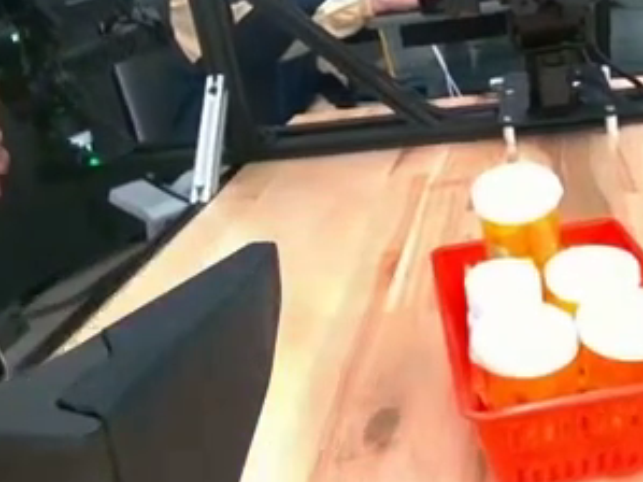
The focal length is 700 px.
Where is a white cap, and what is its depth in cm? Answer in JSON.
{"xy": [517, 190], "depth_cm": 35.8}
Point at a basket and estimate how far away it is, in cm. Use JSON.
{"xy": [616, 431], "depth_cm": 29.0}
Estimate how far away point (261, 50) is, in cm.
84.7
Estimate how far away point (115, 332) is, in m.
0.075
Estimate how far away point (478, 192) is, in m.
0.365
